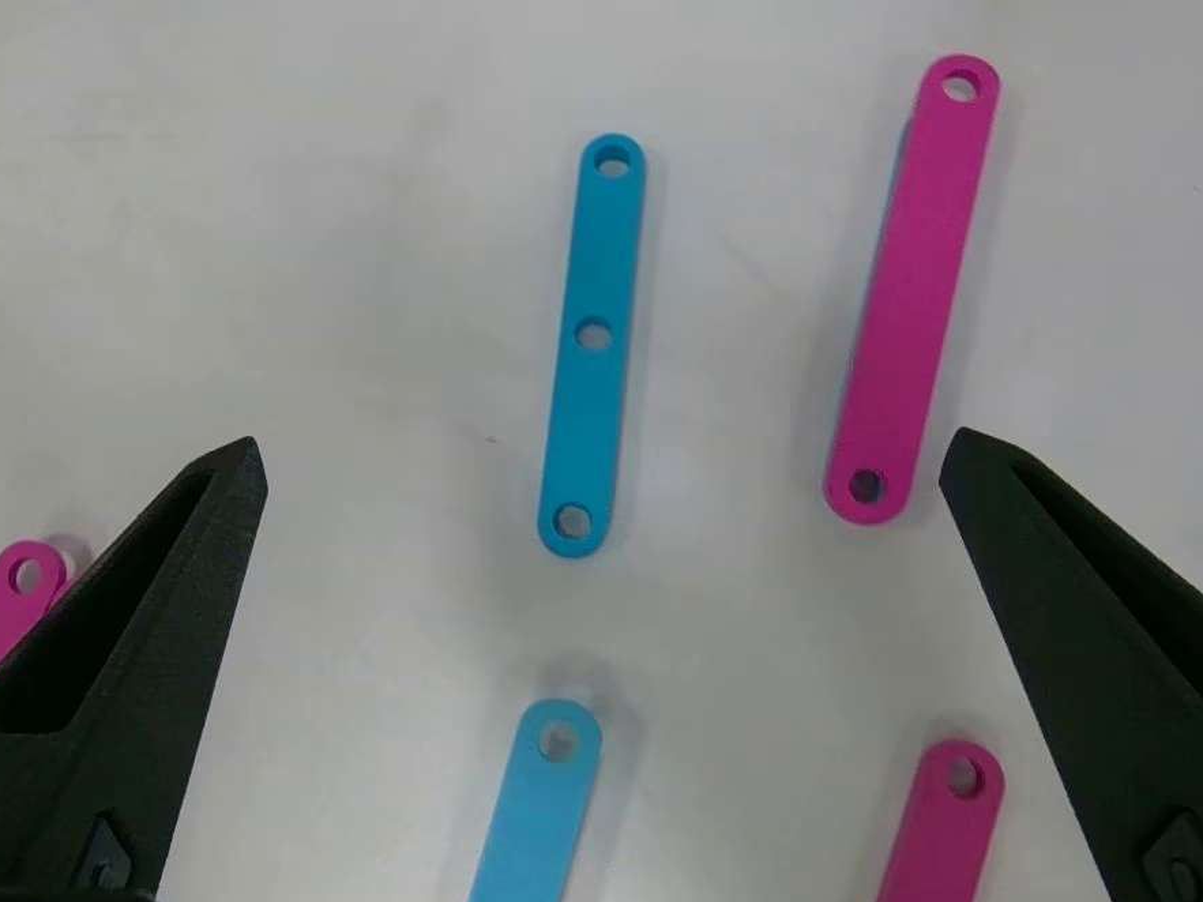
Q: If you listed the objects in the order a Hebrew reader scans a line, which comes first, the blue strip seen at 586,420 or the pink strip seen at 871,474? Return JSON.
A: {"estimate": "the pink strip"}
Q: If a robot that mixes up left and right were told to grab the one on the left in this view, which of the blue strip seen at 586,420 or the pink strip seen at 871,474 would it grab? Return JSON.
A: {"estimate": "the pink strip"}
